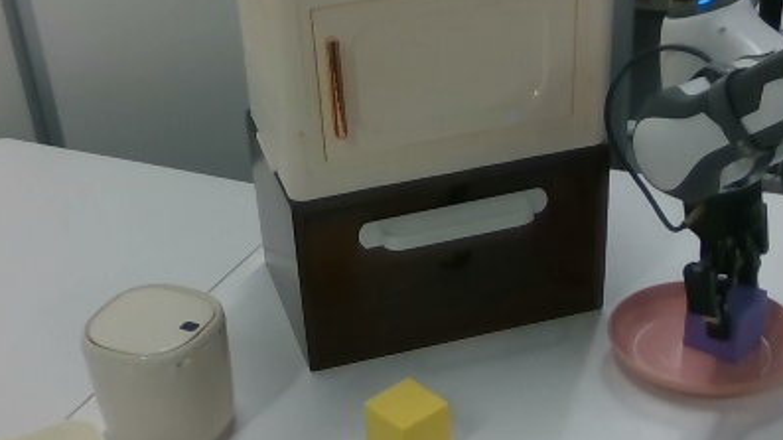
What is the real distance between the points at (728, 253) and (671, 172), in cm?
22.7
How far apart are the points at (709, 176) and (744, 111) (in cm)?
9.0
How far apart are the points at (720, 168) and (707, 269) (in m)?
0.209
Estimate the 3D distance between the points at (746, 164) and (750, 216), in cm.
16.9
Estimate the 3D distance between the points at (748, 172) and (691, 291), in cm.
19.8
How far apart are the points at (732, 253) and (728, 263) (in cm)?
1.1
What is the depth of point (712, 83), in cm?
101.8
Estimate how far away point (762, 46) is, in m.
1.041
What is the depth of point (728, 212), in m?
1.167
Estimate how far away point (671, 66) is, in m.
1.107
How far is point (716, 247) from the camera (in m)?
1.191
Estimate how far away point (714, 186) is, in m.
1.022
